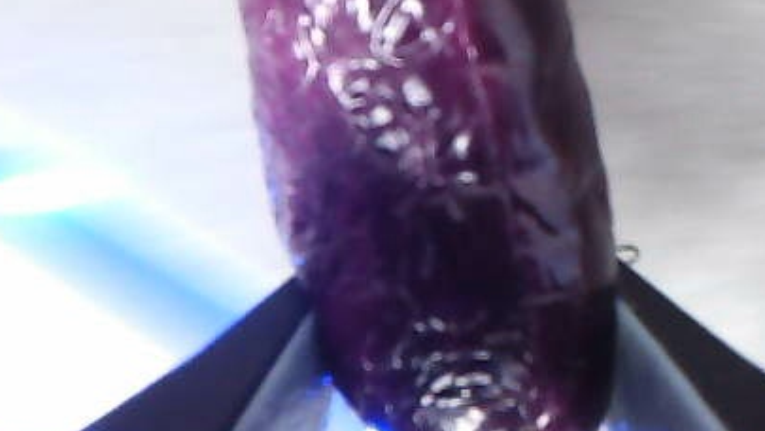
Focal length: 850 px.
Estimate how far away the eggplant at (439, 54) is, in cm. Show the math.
Physical size ~ 3.9 cm
Edges: (253, 95), (568, 27)
Size in the image = sqrt((568 - 253)**2 + (95 - 27)**2) = 322 px
Distance = focal length * physical size / size in the image = 850 * 3.9 / 322 = 10.3 cm
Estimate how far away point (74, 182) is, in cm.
18.9
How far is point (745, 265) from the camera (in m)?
0.17
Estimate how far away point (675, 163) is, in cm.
16.4
